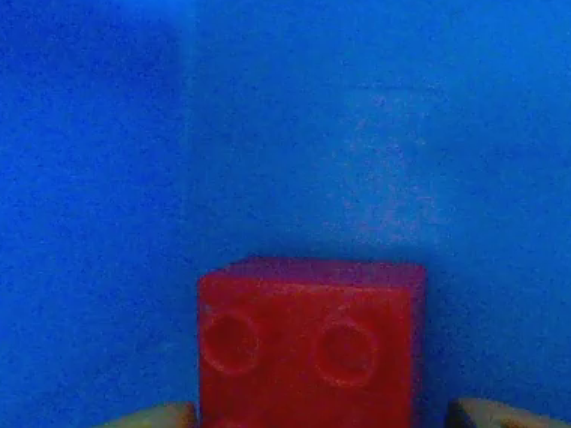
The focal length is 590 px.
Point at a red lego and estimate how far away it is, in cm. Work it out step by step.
Pixel: (308, 419)
Opposite edges: (200, 412), (413, 412)
Size in pixels = 413 - 200 = 213 px
Real size: about 3.1 cm
Depth = focal length * real size / size in pixels = 590 * 3.1 / 213 = 8.6 cm
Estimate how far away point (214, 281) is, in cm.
8.6
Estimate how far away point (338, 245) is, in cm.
10.4
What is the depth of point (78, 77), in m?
0.085
